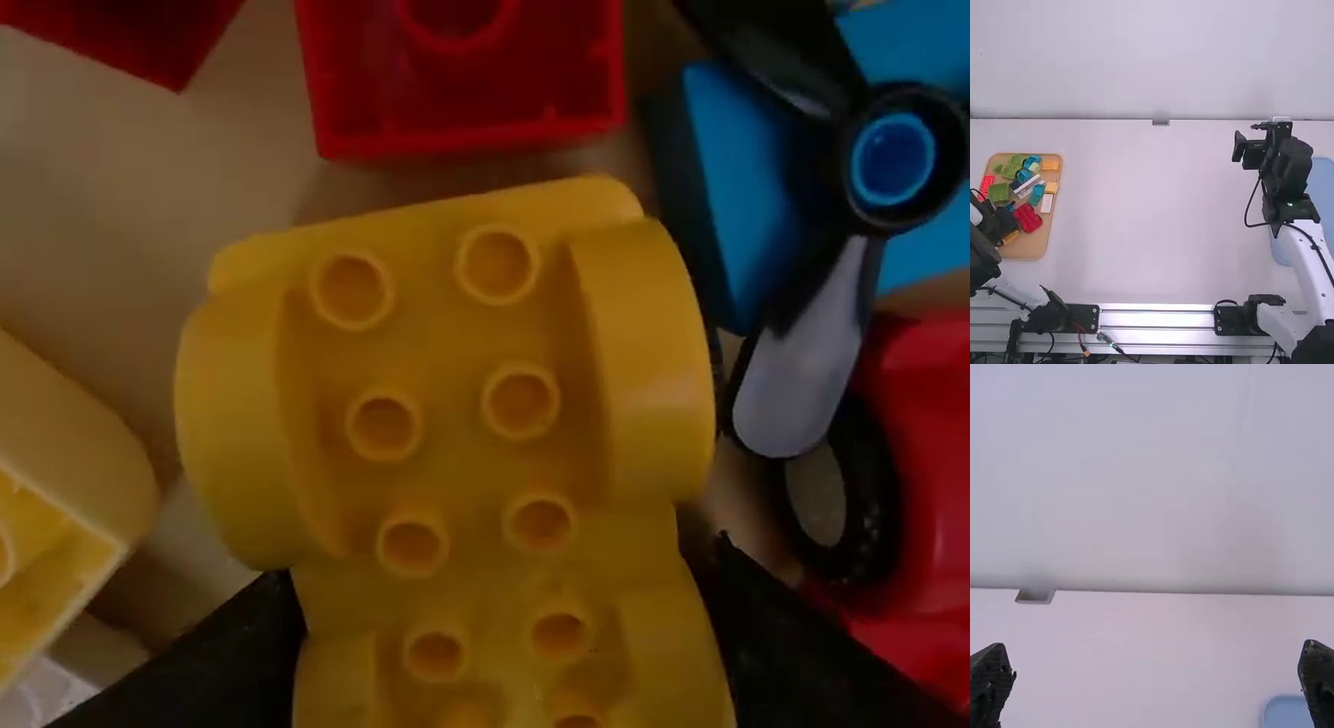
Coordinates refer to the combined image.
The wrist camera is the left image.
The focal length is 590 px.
The paler yellow block at x=54, y=501 is positioned to the gripper's left.
The distance from the camera to the paler yellow block at x=54, y=501 is 7.4 centimetres.
